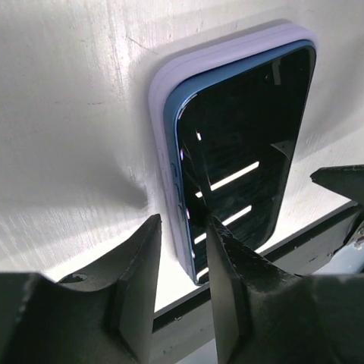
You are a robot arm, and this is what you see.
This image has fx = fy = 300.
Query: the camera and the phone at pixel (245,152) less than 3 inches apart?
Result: nope
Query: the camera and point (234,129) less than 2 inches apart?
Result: nope
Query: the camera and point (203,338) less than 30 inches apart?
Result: yep
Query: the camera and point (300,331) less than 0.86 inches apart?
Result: nope
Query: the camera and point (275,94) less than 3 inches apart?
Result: nope
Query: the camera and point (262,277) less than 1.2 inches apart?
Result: nope
